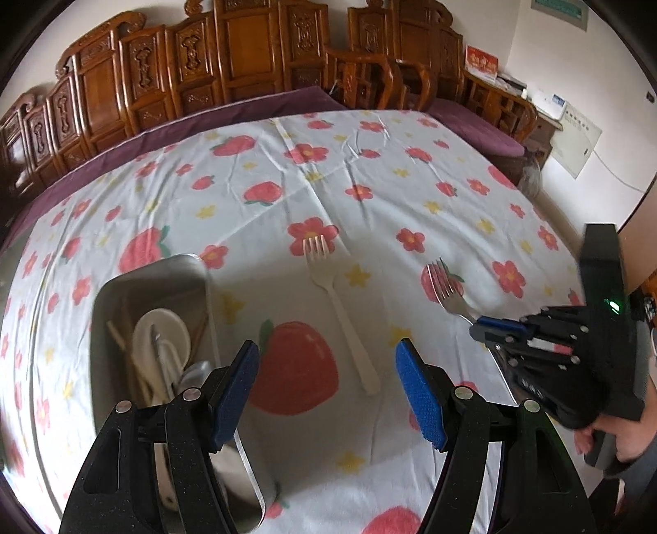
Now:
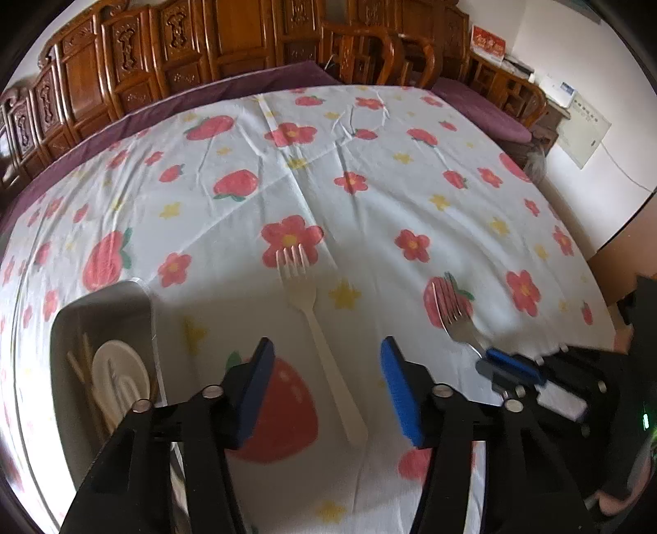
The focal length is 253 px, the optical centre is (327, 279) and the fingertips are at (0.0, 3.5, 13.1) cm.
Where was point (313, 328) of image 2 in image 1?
[333, 300]
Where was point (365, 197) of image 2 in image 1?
[371, 204]
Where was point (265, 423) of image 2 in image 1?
[292, 378]
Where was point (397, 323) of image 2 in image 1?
[400, 297]
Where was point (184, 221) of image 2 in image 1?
[219, 220]
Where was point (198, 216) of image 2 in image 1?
[231, 216]
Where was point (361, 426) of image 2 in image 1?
[375, 378]
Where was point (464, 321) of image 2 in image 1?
[456, 297]
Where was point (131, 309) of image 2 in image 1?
[176, 285]
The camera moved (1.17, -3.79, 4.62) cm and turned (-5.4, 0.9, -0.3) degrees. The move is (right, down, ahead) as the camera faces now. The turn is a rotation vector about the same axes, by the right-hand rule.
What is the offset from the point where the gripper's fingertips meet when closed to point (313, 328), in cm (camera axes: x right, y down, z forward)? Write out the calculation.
Match in image 1: (333, 300)
Lens distortion: small
With the camera's turn undone = (333, 300) rotated by (5.4, -0.9, 0.3) degrees = (329, 276)
Shift in y = 276 - 328 = -52 px
Pixels from centre = 276 - 279 = -3 px
Depth = (focal length * move down - pixels from centre * move ahead) / shift = (253 * (-3.79) - (-3) * 4.62) / (-52) = (-958.87 - (-13.86)) / (-52) = -945.01 / (-52) = 18.2 cm
Right of the camera = (x - centre x) * depth / focal length = (313 - 327) * 18.2 / 253 = -1.0 cm
Down from the camera = (y - centre y) * depth / focal length = (328 - 279) * 18.2 / 253 = 3.5 cm
From the fingertips = (right, down, depth) - fingertips = (-1.0, 3.5, 18.2) - (0.0, 3.5, 13.1) = (-1.0, 0.0, 5.1) cm
Between the fingers? no
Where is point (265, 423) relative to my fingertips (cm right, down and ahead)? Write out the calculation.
Match in image 1: (292, 378)
Lens distortion: too large to triangulate
Estimated depth: about 14.8 cm
Right of the camera: about -4.2 cm
Down from the camera: about 9.8 cm
From the fingertips = (right, down, depth) - fingertips = (-4.2, 9.8, 14.8) - (0.0, 3.5, 13.1) = (-4.2, 6.3, 1.7) cm
Between the fingers? no
